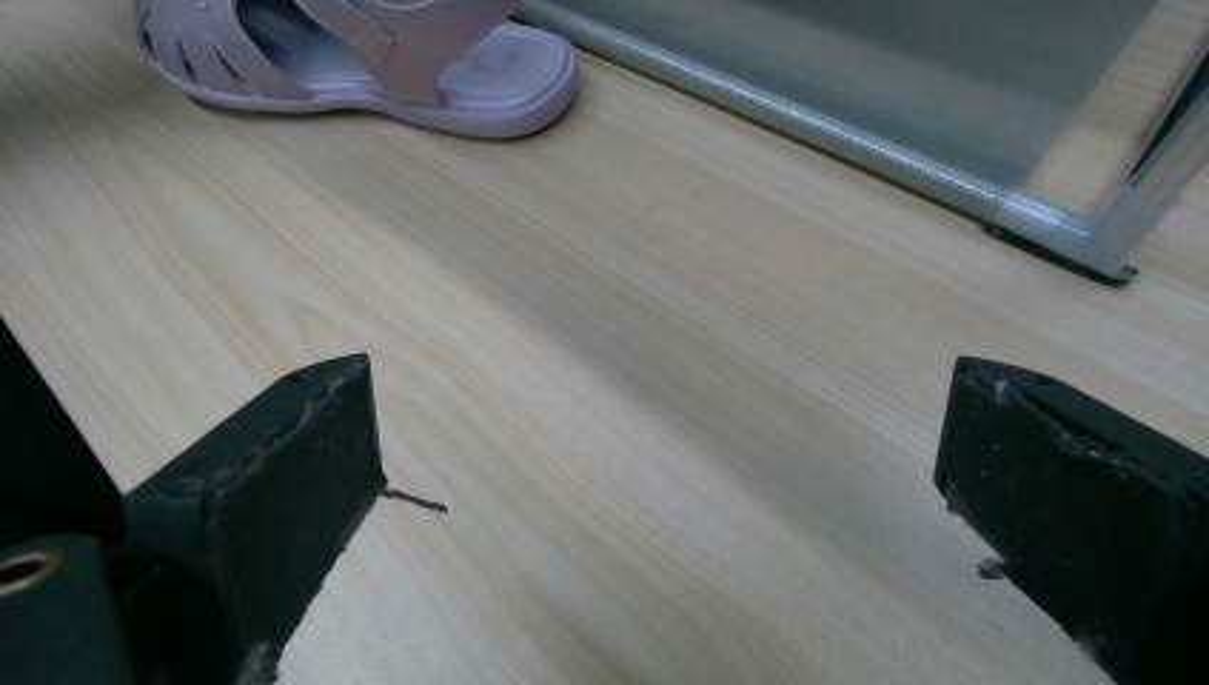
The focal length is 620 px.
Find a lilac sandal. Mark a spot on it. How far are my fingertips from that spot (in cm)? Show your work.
Where the fingertips would meet: pixel (652, 378), depth ≈ 11.2 cm
Lilac sandal: pixel (429, 64), depth ≈ 19.8 cm
Forward = object depth − fingertip depth = 19.8 − 11.2 = 8.6 cm
Right of the fingertips ≈ -6.5 cm
Down from the fingertips ≈ -9.5 cm
Total distance = √(forward² + right² + down²) = √(8.6² + (-6.5)² + (-9.5)²) = 14.4 cm
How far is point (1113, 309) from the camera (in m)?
0.17
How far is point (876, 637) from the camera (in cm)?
12.8
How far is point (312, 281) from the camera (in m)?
0.20
